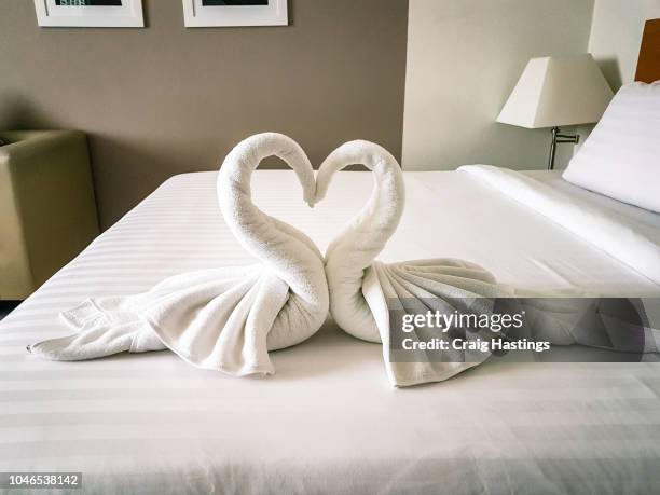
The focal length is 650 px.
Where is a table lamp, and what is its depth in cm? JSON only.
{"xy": [558, 97], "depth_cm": 195.6}
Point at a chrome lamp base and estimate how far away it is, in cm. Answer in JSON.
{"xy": [560, 140], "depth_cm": 214.6}
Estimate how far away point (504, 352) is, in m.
0.928
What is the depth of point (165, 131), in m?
2.252
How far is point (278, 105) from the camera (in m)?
2.236
